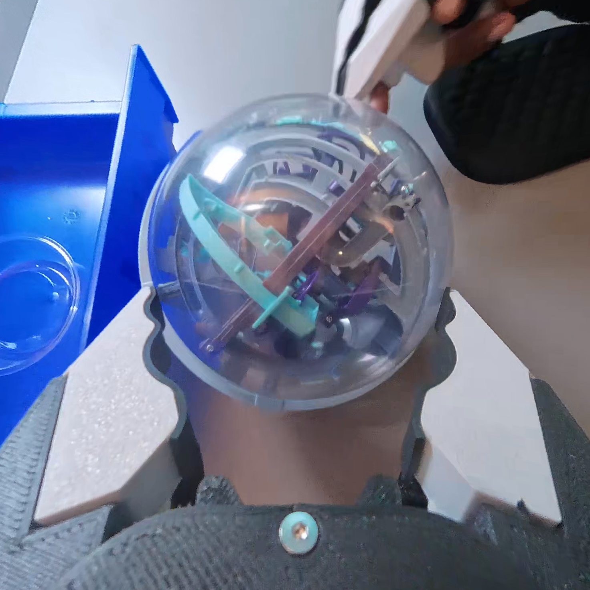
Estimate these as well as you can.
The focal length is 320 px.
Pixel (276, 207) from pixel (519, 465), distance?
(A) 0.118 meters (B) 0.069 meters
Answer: A
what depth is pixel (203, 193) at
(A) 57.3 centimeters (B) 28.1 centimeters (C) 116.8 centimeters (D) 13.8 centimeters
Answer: D
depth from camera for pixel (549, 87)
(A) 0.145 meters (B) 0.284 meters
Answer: B
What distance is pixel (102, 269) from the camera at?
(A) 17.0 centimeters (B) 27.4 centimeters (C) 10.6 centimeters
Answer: A
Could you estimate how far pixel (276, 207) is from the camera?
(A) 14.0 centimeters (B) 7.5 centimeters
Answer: A
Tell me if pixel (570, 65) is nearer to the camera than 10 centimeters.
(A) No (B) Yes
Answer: A
